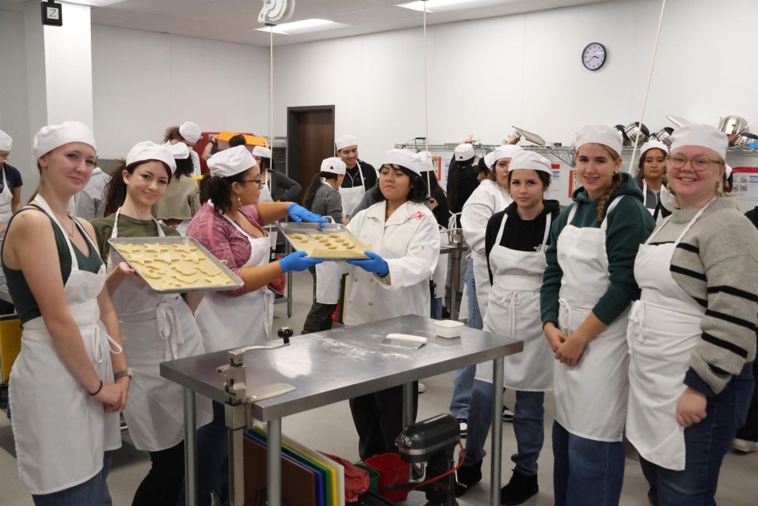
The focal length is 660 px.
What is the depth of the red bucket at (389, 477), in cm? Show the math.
Endpoints: (392, 453), (392, 502)
Physical size ≈ 16.9 cm
Size in the image = 502 − 453 = 49 px
Distance = focal length × physical size ÷ size in the image = 660 × 16.9 ÷ 49 = 227.6 cm
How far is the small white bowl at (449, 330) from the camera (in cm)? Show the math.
Endpoints: (433, 325), (464, 325)
Physical size ≈ 10.1 cm
Size in the image = 464 − 433 = 31 px
Distance = focal length × physical size ÷ size in the image = 660 × 10.1 ÷ 31 = 215.0 cm
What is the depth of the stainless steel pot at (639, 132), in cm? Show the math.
Endpoints: (631, 123), (644, 143)
Physical size ≈ 19.6 cm
Size in the image = √((644 − 631)² + (143 − 123)²) = 24 px
Distance = focal length × physical size ÷ size in the image = 660 × 19.6 ÷ 24 = 539.0 cm
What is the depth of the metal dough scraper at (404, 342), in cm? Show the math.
Endpoints: (385, 338), (425, 344)
Physical size ≈ 12.7 cm
Size in the image = √((425 − 385)² + (344 − 338)²) = 40 px
Distance = focal length × physical size ÷ size in the image = 660 × 12.7 ÷ 40 = 209.6 cm
